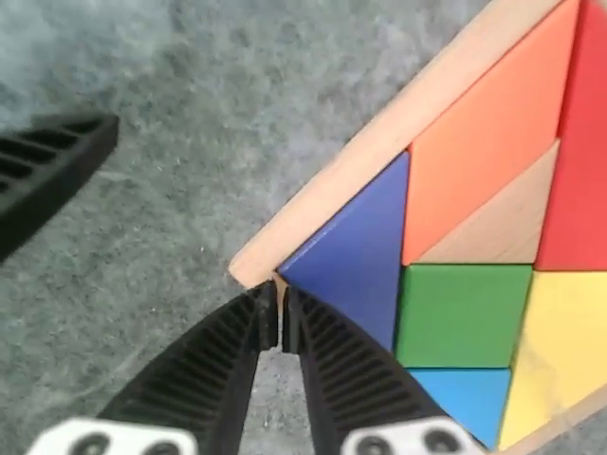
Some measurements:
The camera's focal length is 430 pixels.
I want the depth gap: how far behind the spot at pixel (212, 372) is the spot at pixel (175, 50)?
around 23 millimetres
Assess if the spot at pixel (279, 172) is at a larger distance from the camera than the spot at pixel (246, 427).
no
Could you check if the square wooden tray at (379, 143) is closer to the camera than 200 millimetres?
yes
Estimate the distance from the camera to the spot at pixel (321, 429).
around 83 millimetres
distance from the square wooden tray at (379, 143) to the spot at pixel (212, 372)?
around 69 millimetres
